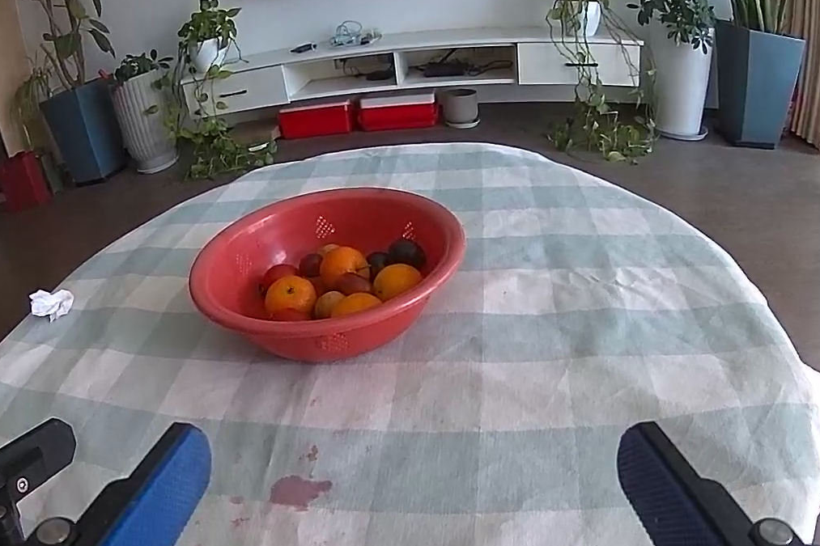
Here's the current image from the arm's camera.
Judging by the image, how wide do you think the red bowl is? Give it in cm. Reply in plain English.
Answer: It measures about 17.9cm.
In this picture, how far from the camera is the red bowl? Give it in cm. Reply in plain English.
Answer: About 42.3cm.
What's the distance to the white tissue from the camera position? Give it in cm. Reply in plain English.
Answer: Approximately 39.2cm.
